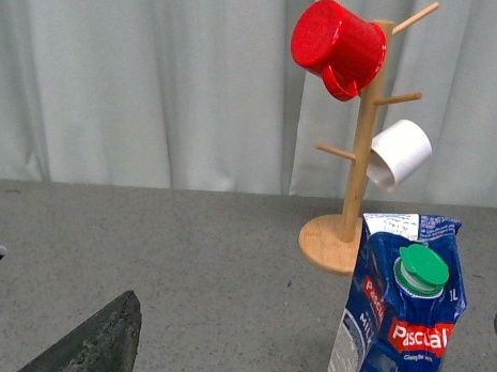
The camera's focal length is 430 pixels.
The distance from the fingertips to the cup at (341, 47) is 34.4 cm.
